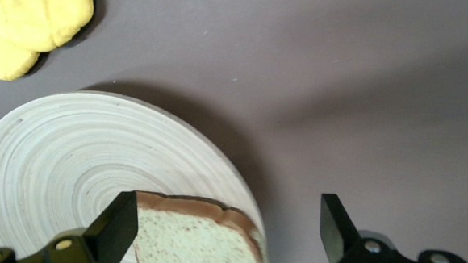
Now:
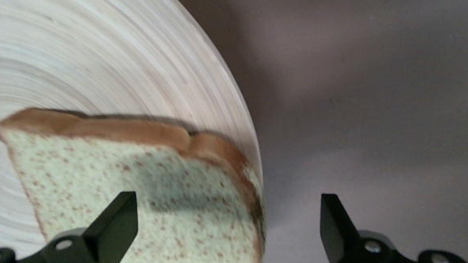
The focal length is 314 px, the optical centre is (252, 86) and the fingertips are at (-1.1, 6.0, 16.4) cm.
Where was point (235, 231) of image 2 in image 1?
out of view
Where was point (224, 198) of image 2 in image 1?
[240, 249]
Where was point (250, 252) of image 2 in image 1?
out of view
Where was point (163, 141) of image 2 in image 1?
[207, 215]
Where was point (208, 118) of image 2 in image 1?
[232, 201]
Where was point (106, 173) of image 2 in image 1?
[177, 231]
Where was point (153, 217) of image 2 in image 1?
[202, 259]
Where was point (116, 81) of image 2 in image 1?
[182, 178]
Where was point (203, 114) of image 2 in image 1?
[230, 198]
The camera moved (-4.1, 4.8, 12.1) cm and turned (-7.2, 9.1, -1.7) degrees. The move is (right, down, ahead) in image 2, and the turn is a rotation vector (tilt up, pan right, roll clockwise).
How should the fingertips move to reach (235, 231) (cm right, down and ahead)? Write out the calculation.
Match in image 1: out of view, so can't triangulate
Estimated depth ≈ 15.8 cm
Right of the camera = (x - centre x) · depth / focal length = (235 - 252) · 15.8 / 314 = -0.9 cm
Down from the camera = (y - centre y) · depth / focal length = (231 - 86) · 15.8 / 314 = 7.3 cm
Offset = (right, down, depth) - fingertips = (-0.9, 7.3, 15.8) - (-1.1, 6.0, 16.4) = (0.2, 1.3, -0.6) cm
Between the fingers? maybe
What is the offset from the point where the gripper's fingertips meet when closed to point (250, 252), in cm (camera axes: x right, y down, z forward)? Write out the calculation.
Match in image 1: out of view, so can't triangulate
Estimated depth ≈ 16.3 cm
Right of the camera = (x - centre x) · depth / focal length = (250 - 252) · 16.3 / 314 = -0.1 cm
Down from the camera = (y - centre y) · depth / focal length = (252 - 86) · 16.3 / 314 = 8.6 cm
Offset = (right, down, depth) - fingertips = (-0.1, 8.6, 16.3) - (-1.1, 6.0, 16.4) = (1.0, 2.6, -0.1) cm
Between the fingers? no
